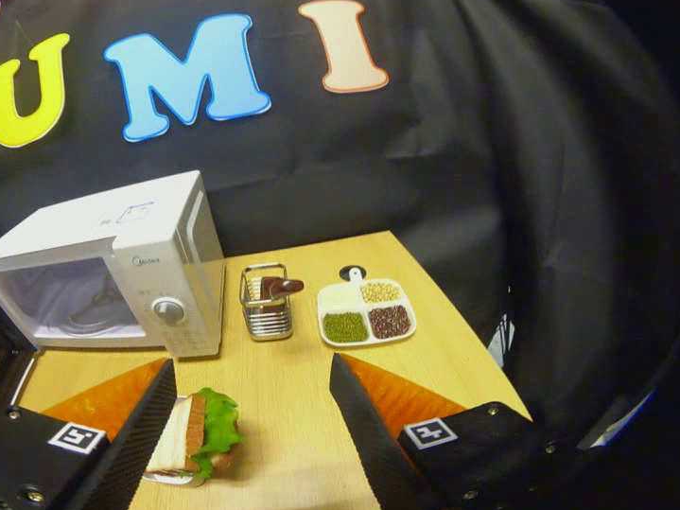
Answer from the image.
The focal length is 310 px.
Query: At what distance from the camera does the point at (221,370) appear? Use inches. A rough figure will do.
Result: ~16 inches
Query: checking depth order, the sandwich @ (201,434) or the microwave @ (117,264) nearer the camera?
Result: the sandwich
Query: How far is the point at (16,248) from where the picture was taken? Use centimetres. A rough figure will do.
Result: ~26 centimetres
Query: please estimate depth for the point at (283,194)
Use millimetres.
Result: ~679 millimetres
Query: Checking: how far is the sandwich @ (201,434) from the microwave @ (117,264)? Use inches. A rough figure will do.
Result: ~10 inches
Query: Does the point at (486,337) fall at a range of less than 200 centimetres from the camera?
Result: yes
